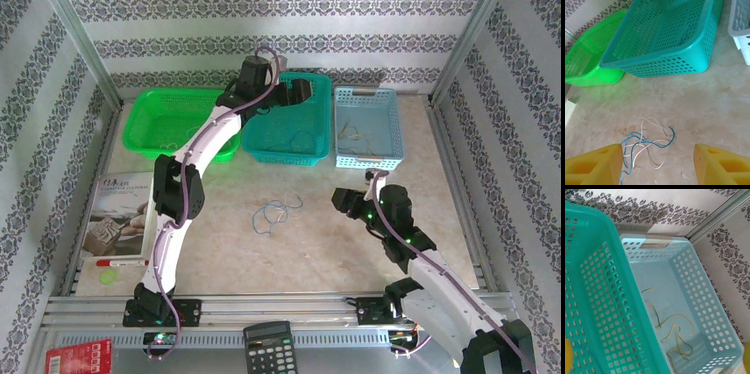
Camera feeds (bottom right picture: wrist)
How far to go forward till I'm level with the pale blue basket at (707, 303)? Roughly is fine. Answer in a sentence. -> It's 30 cm.
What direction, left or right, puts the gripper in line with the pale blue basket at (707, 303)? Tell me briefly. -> Right for the pale blue basket at (707, 303).
